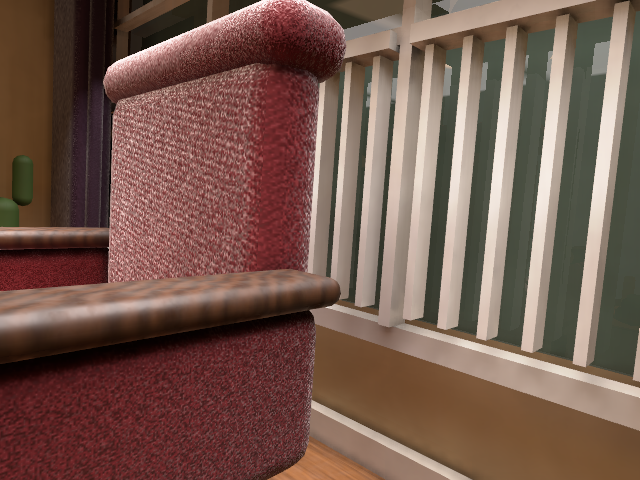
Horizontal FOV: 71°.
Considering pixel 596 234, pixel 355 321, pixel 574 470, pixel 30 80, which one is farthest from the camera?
pixel 30 80

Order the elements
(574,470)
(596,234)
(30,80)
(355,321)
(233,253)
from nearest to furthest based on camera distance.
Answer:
(233,253) → (596,234) → (574,470) → (355,321) → (30,80)

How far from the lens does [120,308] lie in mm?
581

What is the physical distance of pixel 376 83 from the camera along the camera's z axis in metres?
1.57

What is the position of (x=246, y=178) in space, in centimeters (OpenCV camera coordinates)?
(-16.0, -13.4, 97.5)

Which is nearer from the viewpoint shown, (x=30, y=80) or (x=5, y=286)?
(x=5, y=286)

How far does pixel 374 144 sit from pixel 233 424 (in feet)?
3.63

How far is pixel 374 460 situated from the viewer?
176.7cm

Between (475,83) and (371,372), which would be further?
(371,372)

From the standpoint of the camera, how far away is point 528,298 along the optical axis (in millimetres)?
1221

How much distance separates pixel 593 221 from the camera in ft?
3.65

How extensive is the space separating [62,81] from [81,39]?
33.7 cm

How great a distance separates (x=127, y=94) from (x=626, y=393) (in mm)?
1624

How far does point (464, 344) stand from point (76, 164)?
104.90 inches

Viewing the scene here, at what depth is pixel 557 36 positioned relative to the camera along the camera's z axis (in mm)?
1163

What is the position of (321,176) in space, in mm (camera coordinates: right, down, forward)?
(6, -252, 1775)

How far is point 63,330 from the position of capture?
1.728ft

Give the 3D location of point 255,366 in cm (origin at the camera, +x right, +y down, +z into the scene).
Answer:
(-11.1, 21.8, 77.0)

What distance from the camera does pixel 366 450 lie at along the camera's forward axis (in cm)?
179.4

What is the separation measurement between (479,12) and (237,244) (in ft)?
3.17

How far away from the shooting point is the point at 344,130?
5.481ft

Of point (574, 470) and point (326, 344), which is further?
point (326, 344)

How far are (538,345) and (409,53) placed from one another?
3.279 ft
